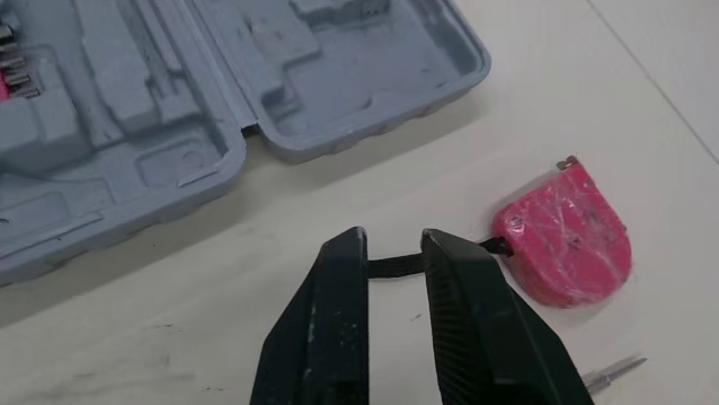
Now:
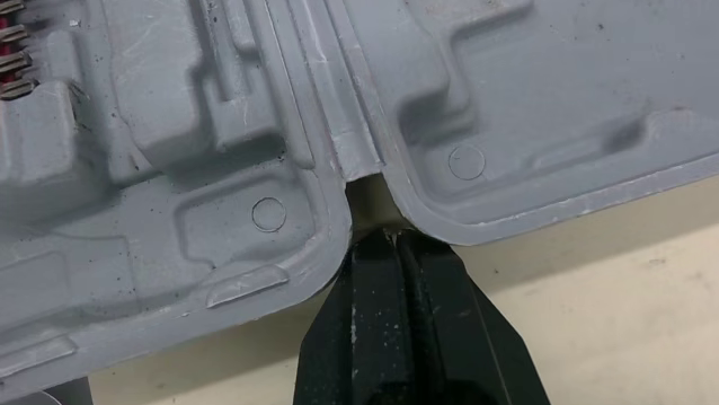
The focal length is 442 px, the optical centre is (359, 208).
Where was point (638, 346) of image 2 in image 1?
[231, 278]
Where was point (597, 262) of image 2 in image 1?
[208, 235]
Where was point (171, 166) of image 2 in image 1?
moved
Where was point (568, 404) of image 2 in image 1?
[190, 315]
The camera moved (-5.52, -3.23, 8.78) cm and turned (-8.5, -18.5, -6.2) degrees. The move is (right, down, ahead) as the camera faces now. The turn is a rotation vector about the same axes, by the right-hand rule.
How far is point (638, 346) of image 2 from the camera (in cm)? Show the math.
Same point in image 1: (231, 278)
Lens distortion: small
Corrected for the turn = (231, 278) rotated by (8.5, 18.5, 6.2) degrees = (375, 204)
Shift in x = 375 - 638 = -263 px
Pixels from centre = 375 - 359 = 16 px
Depth = (focal length · move right - pixels from centre · move ahead) / shift = (442 · (-5.52) - 16 · 8.78) / (-263) = (-2439.84 - 140.48) / (-263) = -2580.32 / (-263) = 9.8 cm
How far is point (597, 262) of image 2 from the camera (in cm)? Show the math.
Same point in image 1: (208, 235)
Lens distortion: small
Corrected for the turn = (208, 235) rotated by (8.5, 18.5, 6.2) degrees = (357, 161)
Shift in x = 357 - 597 = -240 px
Pixels from centre = 357 - 359 = -2 px
Depth = (focal length · move right - pixels from centre · move ahead) / shift = (442 · (-5.52) - (-2) · 8.78) / (-240) = (-2439.84 - (-17.56)) / (-240) = -2422.28 / (-240) = 10.1 cm
